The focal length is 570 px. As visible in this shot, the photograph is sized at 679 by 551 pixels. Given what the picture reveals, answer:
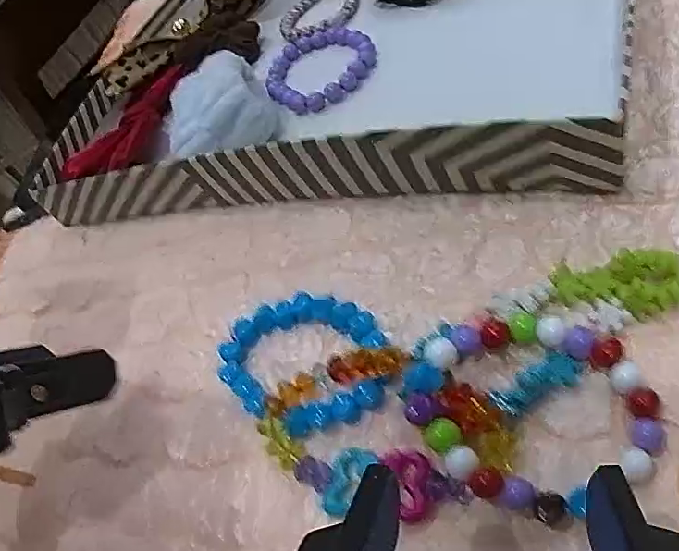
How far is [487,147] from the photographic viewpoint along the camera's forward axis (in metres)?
0.180

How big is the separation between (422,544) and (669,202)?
141mm

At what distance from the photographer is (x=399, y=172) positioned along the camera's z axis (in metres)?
0.206

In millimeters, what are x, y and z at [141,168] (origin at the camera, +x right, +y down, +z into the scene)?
(-95, -50, 253)

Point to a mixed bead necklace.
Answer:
(570,394)

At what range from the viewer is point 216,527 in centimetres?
18.2

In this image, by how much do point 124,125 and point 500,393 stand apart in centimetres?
28.0

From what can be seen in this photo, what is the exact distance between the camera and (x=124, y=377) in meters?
0.241

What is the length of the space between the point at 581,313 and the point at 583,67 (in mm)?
123

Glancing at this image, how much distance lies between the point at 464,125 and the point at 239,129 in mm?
116

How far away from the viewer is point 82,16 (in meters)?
0.572

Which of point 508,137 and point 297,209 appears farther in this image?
point 297,209

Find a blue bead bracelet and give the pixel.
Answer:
(292, 366)

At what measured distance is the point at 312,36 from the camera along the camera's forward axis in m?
0.310

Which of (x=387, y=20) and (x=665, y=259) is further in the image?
(x=387, y=20)

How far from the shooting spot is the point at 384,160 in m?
0.202

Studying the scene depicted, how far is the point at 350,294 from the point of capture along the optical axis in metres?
0.208

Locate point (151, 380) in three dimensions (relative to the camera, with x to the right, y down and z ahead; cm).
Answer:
(-8.2, 4.2, 23.2)

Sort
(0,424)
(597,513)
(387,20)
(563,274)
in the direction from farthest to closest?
(387,20) > (563,274) > (0,424) > (597,513)
